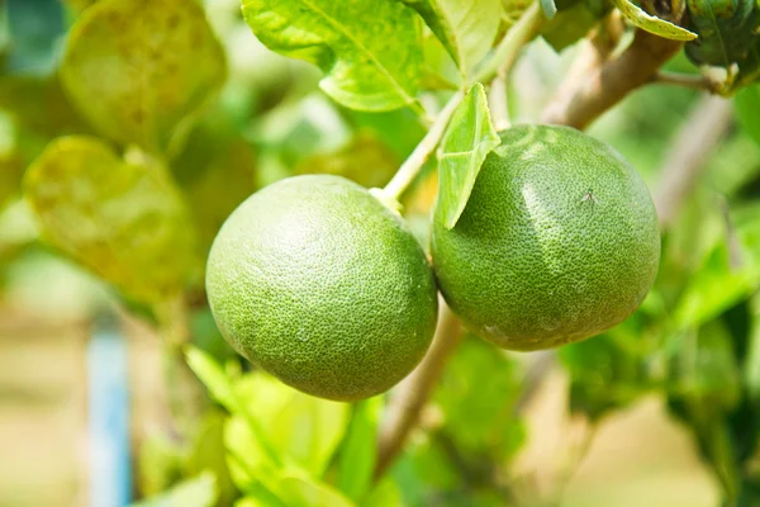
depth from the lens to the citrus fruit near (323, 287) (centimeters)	48
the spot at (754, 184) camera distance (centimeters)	91
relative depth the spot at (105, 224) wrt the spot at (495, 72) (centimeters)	16
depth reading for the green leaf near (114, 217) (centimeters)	68
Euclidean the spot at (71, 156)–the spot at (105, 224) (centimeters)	4
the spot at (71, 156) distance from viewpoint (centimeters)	67
